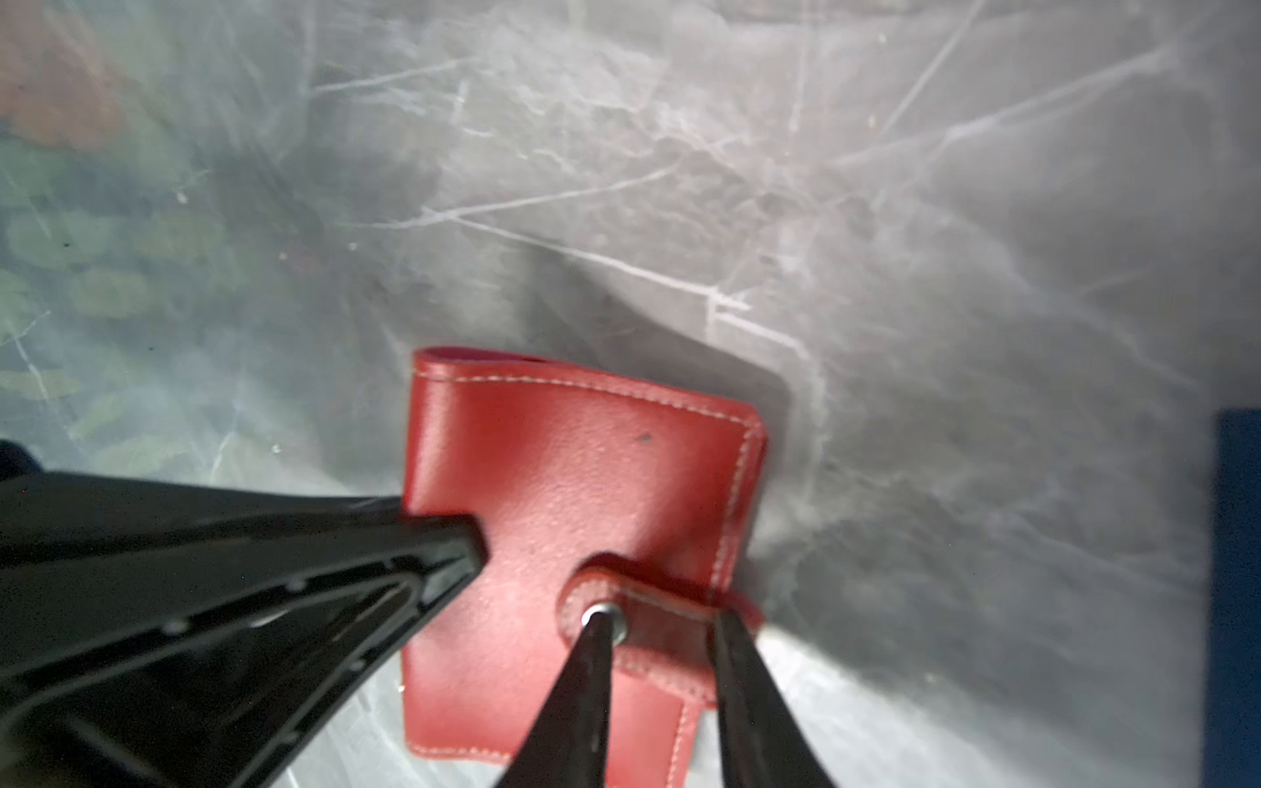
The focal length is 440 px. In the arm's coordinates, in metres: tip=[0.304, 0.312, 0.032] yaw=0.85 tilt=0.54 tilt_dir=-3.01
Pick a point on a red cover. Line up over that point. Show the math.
Red cover: at (588, 461)
Where the gripper would land: (655, 630)
Gap right in the picture ~ -0.017 m
Gap up in the picture ~ 0.034 m
Picture right, in the arm's axes = (cos(yaw), sin(yaw)) = (cos(0.85), sin(0.85)) = (0.660, 0.751)
Picture up, in the arm's axes = (-sin(yaw), cos(yaw)) = (-0.751, 0.660)
Move = gap right * picture right + gap up * picture up = -0.017 * (0.660, 0.751) + 0.034 * (-0.751, 0.660) = (-0.037, 0.010) m
New position = tip + move = (0.304, 0.312) + (-0.037, 0.010) = (0.267, 0.322) m
Length of the move = sqrt((-0.037)**2 + 0.010**2) = 0.038 m
Already lined up (within 0.02 m)? 0.038 >= 0.02, so no
